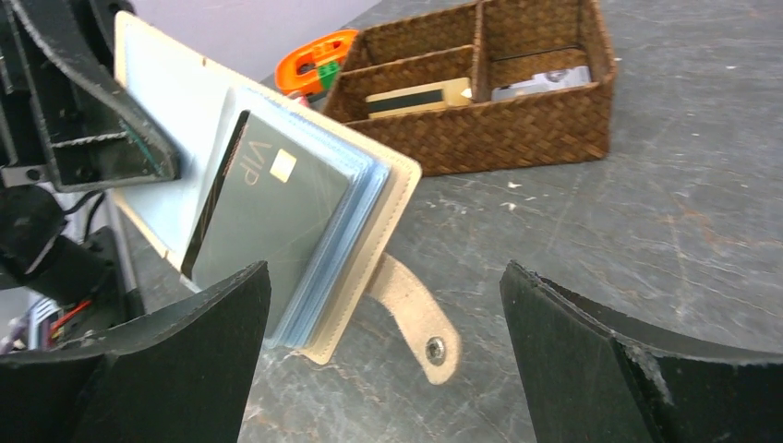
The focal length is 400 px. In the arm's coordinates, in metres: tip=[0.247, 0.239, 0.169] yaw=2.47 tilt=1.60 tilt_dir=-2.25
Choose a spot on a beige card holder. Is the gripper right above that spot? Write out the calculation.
Beige card holder: pixel (376, 276)
Spot straight below the gripper: (391, 279)
Offset right in the picture ≈ -0.007 m
Offset up in the picture ≈ 0.002 m
Picture right, in the arm's axes = (cos(yaw), sin(yaw)) = (cos(2.47), sin(2.47)) = (-0.783, 0.622)
Picture up, in the arm's axes = (-sin(yaw), cos(yaw)) = (-0.622, -0.783)
Move = offset right * picture right + offset up * picture up = -0.007 * (-0.783, 0.622) + 0.002 * (-0.622, -0.783) = (0.004, -0.006) m
Target = tip + move = (0.247, 0.239) + (0.004, -0.006) = (0.251, 0.233) m
Length of the move = sqrt(0.004^2 + (-0.006)^2) = 0.007 m
Lined up (within 0.02 m)? 0.007 < 0.02, so yes
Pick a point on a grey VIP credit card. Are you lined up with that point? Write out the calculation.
Grey VIP credit card: pixel (278, 189)
Spot straight below the gripper: (391, 279)
Offset right in the picture ≈ -0.036 m
Offset up in the picture ≈ 0.025 m
Picture right, in the arm's axes = (cos(yaw), sin(yaw)) = (cos(2.47), sin(2.47)) = (-0.783, 0.622)
Picture up, in the arm's axes = (-sin(yaw), cos(yaw)) = (-0.622, -0.783)
Move = offset right * picture right + offset up * picture up = -0.036 * (-0.783, 0.622) + 0.025 * (-0.622, -0.783) = (0.013, -0.042) m
Target = tip + move = (0.247, 0.239) + (0.013, -0.042) = (0.260, 0.197) m
Length of the move = sqrt(0.013^2 + (-0.042)^2) = 0.044 m
Lined up (within 0.02 m)? 0.044 >= 0.02, so no
